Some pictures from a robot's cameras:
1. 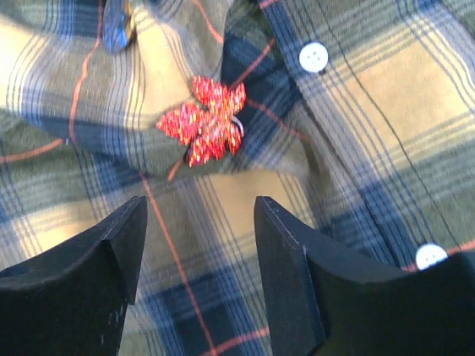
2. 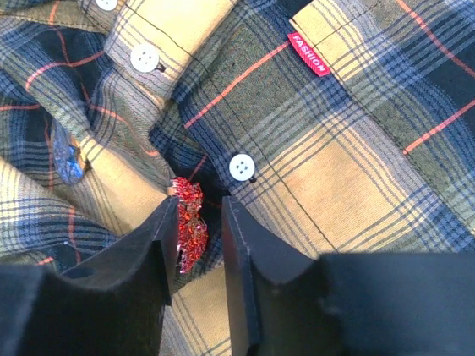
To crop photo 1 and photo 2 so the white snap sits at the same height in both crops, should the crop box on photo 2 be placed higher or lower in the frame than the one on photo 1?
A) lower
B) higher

A)

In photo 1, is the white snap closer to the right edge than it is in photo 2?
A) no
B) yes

B)

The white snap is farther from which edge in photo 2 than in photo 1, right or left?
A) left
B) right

B)

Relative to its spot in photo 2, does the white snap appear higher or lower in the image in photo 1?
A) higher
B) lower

A)

